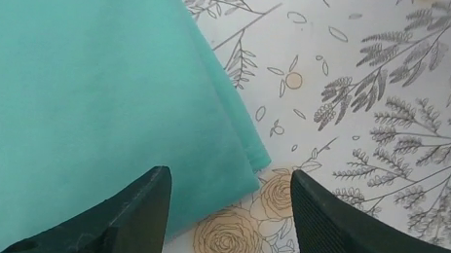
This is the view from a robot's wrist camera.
how far is the teal cloth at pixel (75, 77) in front of gripper along the direction its pointing
Use a full sentence.
Only counting the approach direction, the teal cloth is forward of the fingertip plane by 1.9 inches.
How much lateral travel brings the tool tip in line with the teal cloth? Use a full sentence.
Compared with the fingertips, the teal cloth sits off to the side by 2.7 inches to the left.
